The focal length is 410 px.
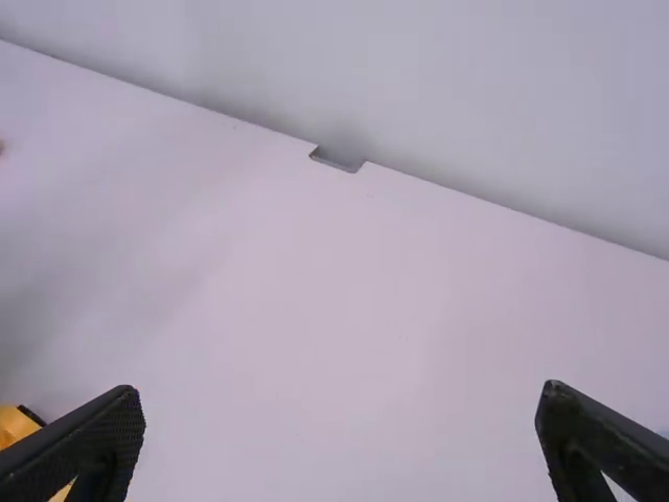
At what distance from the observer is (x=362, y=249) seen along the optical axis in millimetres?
397

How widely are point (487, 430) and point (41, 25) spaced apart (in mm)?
848

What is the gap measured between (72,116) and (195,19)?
0.211 metres

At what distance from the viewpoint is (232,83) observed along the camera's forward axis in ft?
1.787

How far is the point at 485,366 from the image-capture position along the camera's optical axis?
1.043ft

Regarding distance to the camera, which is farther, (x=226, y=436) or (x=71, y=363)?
(x=71, y=363)

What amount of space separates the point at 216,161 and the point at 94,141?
0.537 ft

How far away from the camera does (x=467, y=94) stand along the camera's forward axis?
0.409 metres

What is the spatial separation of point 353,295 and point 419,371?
8.6 cm

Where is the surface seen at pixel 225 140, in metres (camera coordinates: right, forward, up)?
(-0.139, 0.515, 0.145)

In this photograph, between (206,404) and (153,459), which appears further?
(206,404)

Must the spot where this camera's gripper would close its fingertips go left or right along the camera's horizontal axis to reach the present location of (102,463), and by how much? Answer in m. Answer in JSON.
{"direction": "left", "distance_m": 0.048}

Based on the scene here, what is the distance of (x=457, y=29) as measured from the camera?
1.229ft

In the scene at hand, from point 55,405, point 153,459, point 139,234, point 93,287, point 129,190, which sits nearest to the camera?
point 153,459

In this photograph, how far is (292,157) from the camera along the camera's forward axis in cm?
49.6

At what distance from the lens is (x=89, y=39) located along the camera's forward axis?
0.622 m

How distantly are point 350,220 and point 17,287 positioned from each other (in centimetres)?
30.9

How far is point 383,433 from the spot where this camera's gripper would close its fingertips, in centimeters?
20.9

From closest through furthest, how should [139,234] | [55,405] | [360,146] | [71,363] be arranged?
[55,405] → [71,363] → [139,234] → [360,146]

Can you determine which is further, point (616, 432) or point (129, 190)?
point (129, 190)

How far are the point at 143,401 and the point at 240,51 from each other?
0.417 metres

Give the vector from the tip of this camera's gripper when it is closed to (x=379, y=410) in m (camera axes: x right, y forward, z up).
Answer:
(0.031, 0.198, -0.076)

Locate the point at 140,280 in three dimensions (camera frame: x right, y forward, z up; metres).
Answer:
(-0.174, 0.364, -0.022)

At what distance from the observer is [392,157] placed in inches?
19.76

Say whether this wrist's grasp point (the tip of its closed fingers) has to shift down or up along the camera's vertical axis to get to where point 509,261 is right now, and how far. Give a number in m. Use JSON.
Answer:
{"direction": "up", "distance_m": 0.029}

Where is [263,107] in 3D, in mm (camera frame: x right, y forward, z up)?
(-96, 546, 198)

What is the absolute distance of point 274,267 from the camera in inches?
14.90
